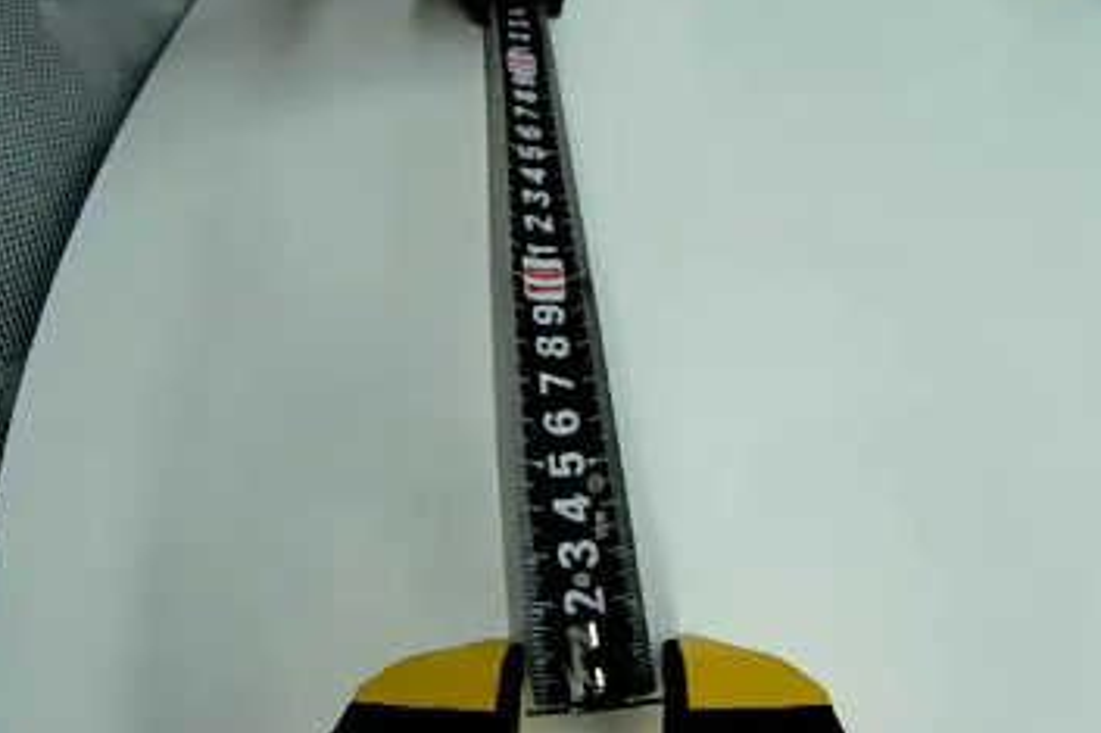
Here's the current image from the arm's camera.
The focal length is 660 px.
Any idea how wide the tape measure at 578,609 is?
2.4 centimetres
